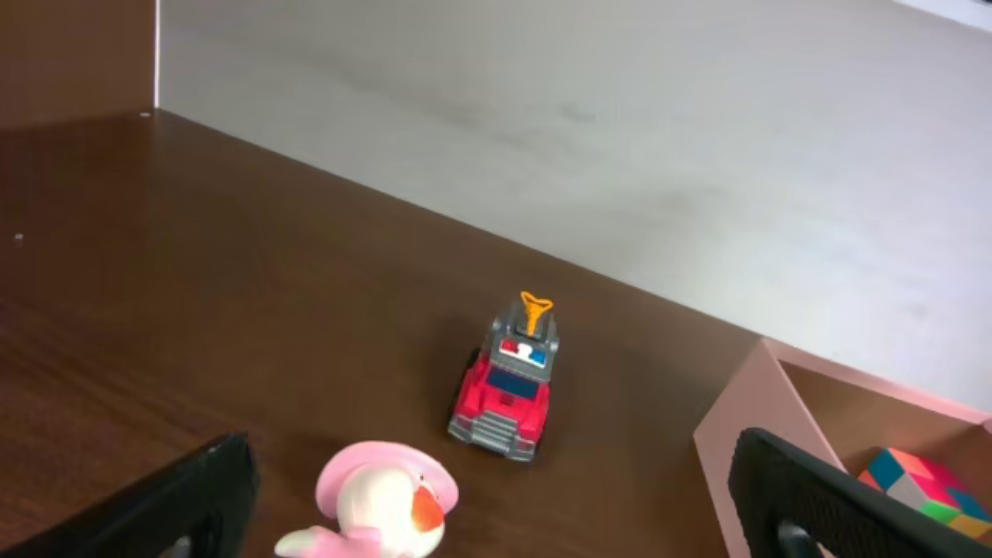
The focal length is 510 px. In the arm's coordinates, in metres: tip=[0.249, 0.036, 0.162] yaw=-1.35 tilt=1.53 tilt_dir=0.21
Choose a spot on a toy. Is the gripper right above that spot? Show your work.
Toy: pixel (504, 394)
Where the gripper would land: below the image
Gap right in the image ≈ 0.047 m
Gap up in the image ≈ 0.173 m
Image right, in the arm's axes = (cos(yaw), sin(yaw)) = (cos(-1.35), sin(-1.35)) = (0.219, -0.976)
Image up, in the arm's axes = (-sin(yaw), cos(yaw)) = (0.976, 0.219)
Move = gap right · image right + gap up · image up = 0.047 · (0.219, -0.976) + 0.173 · (0.976, 0.219) = (0.179, -0.008) m
Target = tip + move = (0.249, 0.036) + (0.179, -0.008) = (0.428, 0.028) m
Length of the move = √(0.179² + (-0.008)²) = 0.179 m
Lined up (within 0.02 m)? 0.179 ≥ 0.02, so no
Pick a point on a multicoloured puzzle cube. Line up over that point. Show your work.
Multicoloured puzzle cube: pixel (904, 475)
Where the gripper would land: below the image
Gap right in the image ≈ 0.351 m
Gap up in the image ≈ 0.182 m
Image right, in the arm's axes = (cos(yaw), sin(yaw)) = (cos(-1.35), sin(-1.35)) = (0.219, -0.976)
Image up, in the arm's axes = (-sin(yaw), cos(yaw)) = (0.976, 0.219)
Move = gap right · image right + gap up · image up = 0.351 · (0.219, -0.976) + 0.182 · (0.976, 0.219) = (0.255, -0.303) m
Target = tip + move = (0.249, 0.036) + (0.255, -0.303) = (0.504, -0.267) m
Length of the move = √(0.255² + (-0.303)²) = 0.396 m
Lined up to begin with (within 0.02 m)? 0.396 ≥ 0.02, so no
